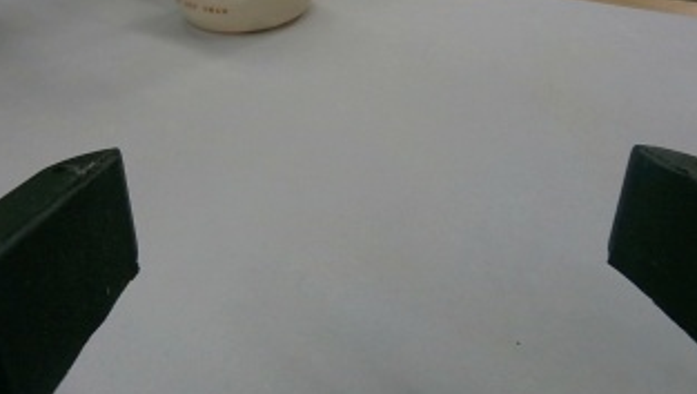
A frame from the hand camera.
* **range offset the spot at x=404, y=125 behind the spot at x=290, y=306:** 3 in.
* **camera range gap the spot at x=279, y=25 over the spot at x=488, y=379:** 8 in.
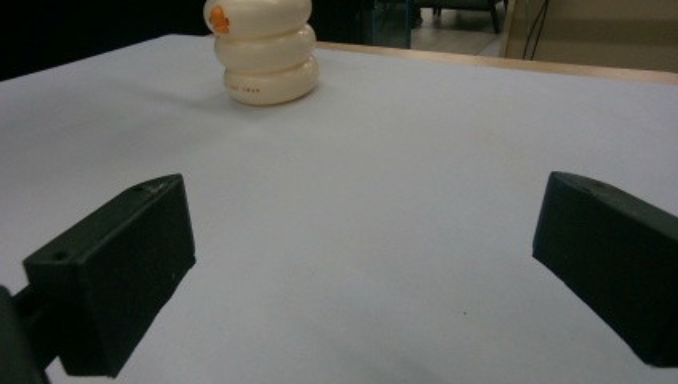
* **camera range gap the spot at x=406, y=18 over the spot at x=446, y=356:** 73 in.
